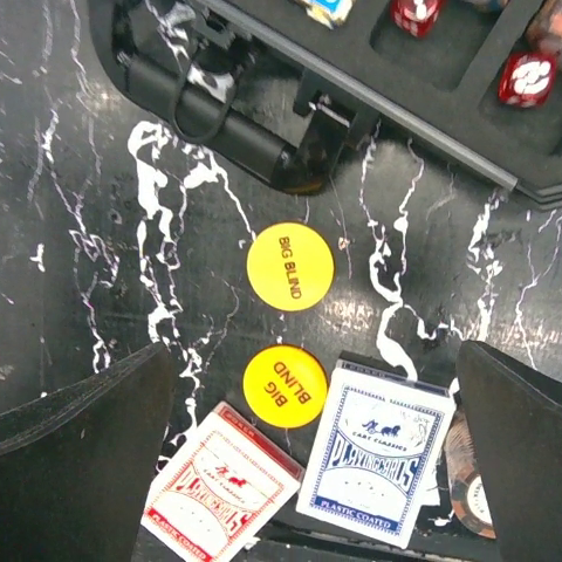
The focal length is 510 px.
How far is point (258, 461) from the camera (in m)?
0.286
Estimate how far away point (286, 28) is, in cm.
20.6
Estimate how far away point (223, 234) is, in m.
0.284
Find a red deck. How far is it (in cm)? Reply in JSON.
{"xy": [217, 482], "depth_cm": 29.3}
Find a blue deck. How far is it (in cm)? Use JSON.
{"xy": [378, 450], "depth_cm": 27.4}
